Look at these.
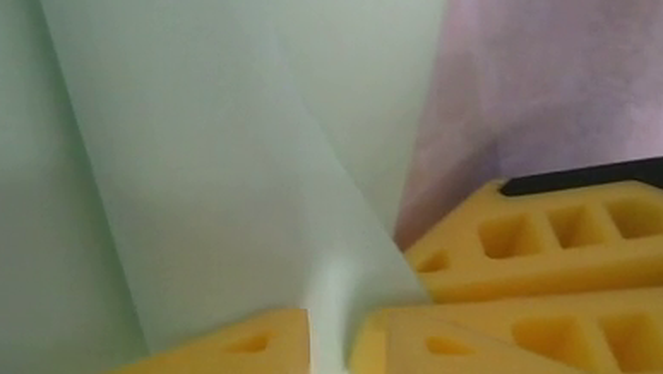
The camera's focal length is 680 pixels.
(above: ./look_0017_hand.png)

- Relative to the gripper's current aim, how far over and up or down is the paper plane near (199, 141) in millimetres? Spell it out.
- Left: nineteen millimetres, then up: thirty millimetres.
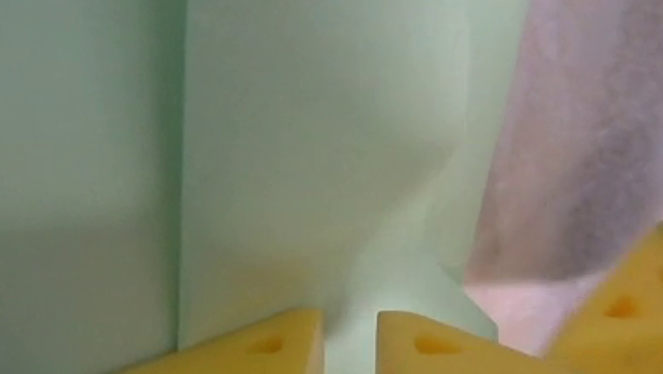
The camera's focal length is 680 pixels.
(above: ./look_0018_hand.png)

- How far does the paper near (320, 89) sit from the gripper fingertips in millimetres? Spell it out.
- Forty millimetres.
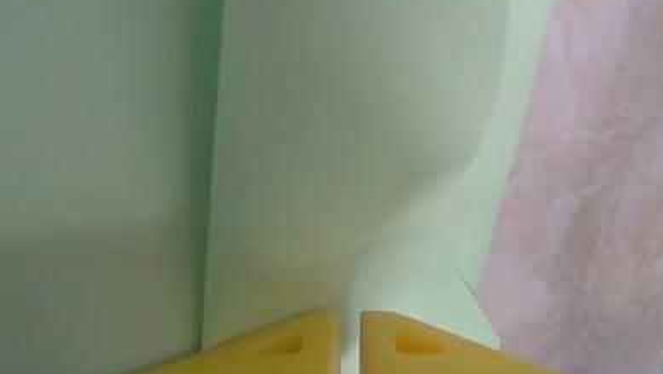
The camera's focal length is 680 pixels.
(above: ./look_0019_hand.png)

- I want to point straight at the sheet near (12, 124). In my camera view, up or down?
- Up.
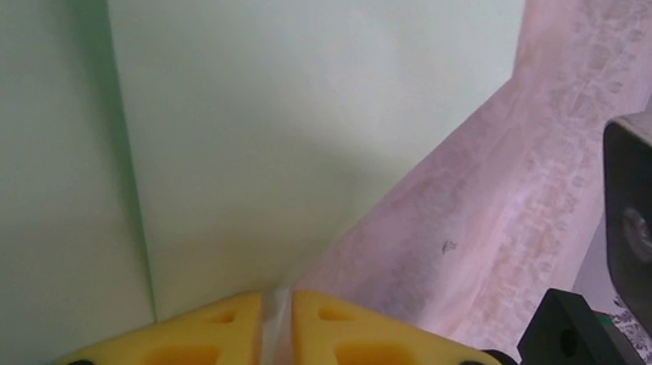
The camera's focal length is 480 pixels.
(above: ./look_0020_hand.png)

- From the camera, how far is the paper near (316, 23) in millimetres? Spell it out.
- Eighty-seven millimetres.
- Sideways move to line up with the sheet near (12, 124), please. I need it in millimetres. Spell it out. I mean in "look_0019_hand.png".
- Left: twenty-eight millimetres.
